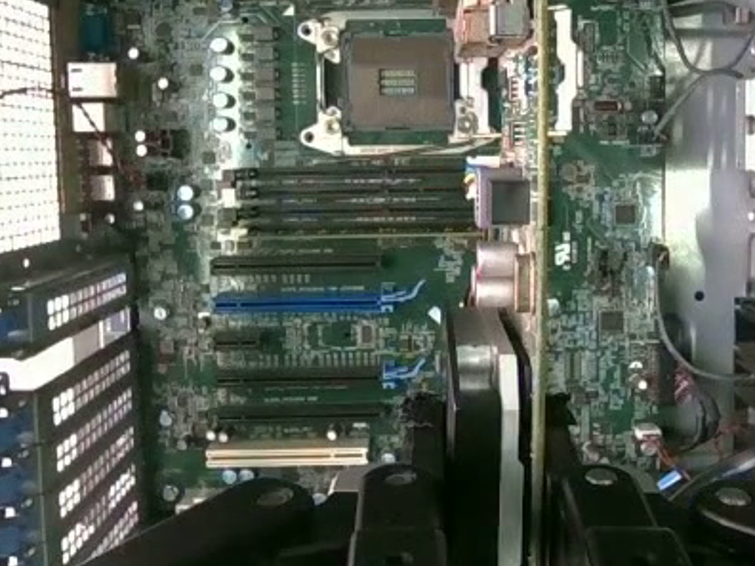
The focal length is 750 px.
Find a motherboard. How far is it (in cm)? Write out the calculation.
Location: (334, 189)
Opposite edges: (117, 214), (659, 184)
Size in pixels = √((659 - 117)² + (214 - 184)²) = 543 px
Actual size ≈ 28.9 cm
Distance = focal length × actual size / size in pixels = 750 × 28.9 / 543 = 39.9 cm
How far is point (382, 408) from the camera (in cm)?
40.1
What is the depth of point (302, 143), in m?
0.397
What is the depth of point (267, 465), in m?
0.396
